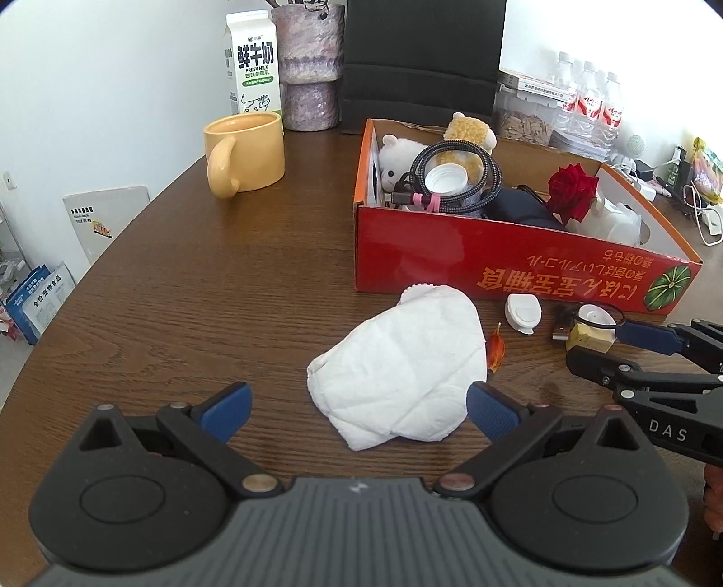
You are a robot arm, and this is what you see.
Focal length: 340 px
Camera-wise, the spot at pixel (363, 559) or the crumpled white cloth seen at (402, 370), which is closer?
the spot at pixel (363, 559)
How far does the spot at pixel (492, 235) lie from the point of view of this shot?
about 0.198 metres
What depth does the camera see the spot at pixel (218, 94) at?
about 0.585 metres
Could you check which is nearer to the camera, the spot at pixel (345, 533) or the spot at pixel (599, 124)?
the spot at pixel (345, 533)
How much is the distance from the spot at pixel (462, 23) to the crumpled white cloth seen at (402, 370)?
about 0.533 metres
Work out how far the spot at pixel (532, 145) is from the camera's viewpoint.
about 0.353 metres
